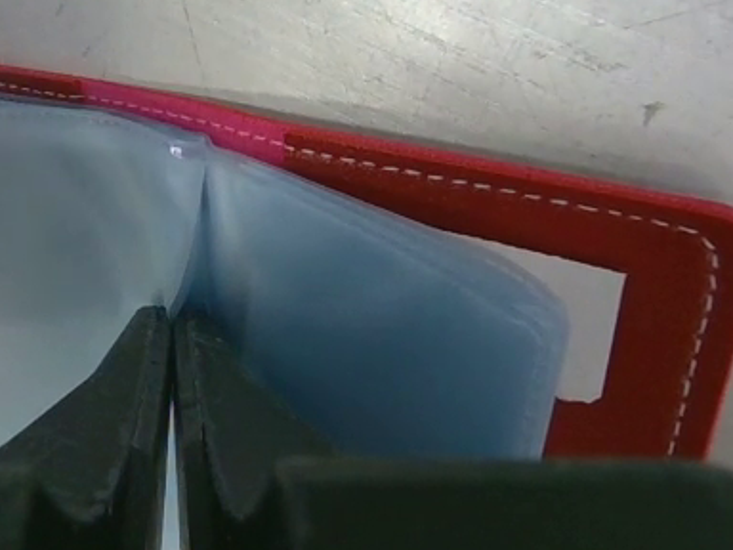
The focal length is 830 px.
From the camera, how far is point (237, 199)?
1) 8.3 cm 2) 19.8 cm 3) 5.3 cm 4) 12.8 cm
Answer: 4)
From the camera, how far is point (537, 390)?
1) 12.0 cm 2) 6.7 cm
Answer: 1)
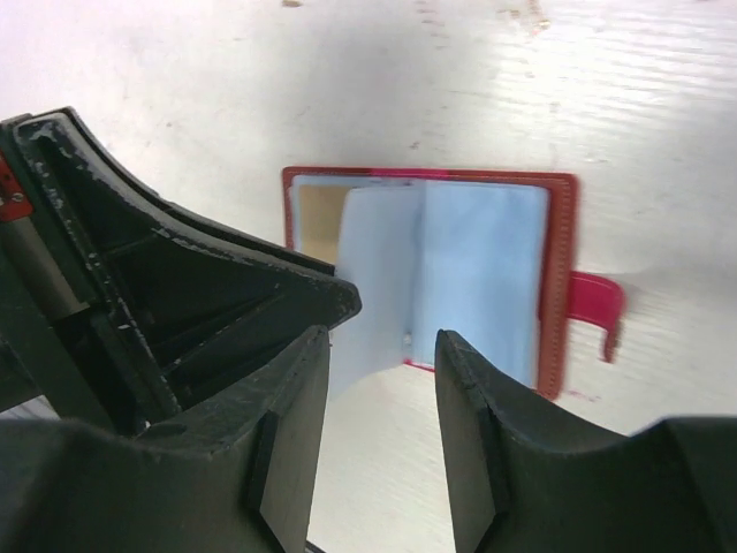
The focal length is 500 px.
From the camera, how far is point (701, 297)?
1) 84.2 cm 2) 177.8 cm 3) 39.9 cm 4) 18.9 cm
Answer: 4)
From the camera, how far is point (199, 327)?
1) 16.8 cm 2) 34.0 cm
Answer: 1)
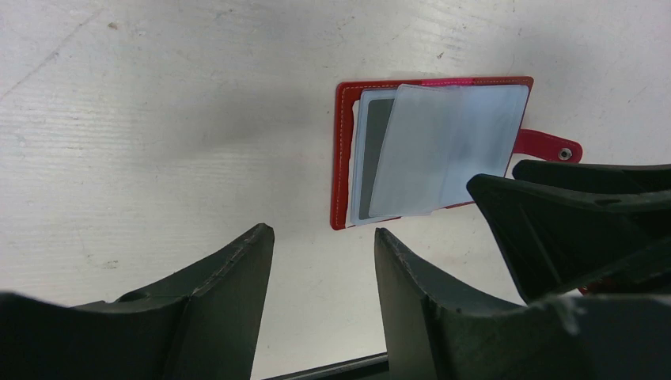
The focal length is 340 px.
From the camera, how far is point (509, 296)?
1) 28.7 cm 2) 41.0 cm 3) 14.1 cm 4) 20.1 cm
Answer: 2)
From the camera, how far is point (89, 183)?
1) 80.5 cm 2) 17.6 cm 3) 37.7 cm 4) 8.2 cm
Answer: 2)
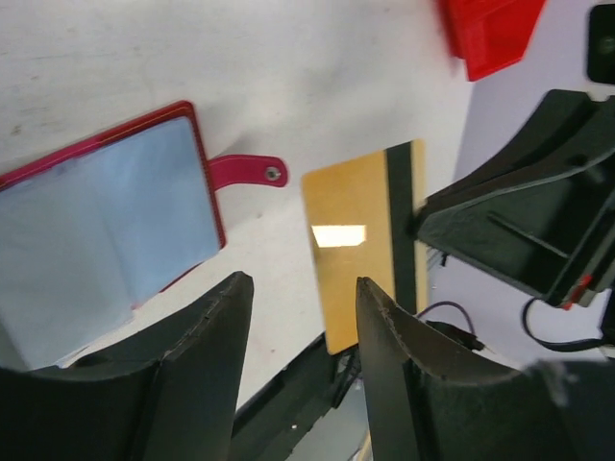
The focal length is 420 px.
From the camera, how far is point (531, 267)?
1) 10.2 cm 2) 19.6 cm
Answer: 2)
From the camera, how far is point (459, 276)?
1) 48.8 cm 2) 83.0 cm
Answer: 2)
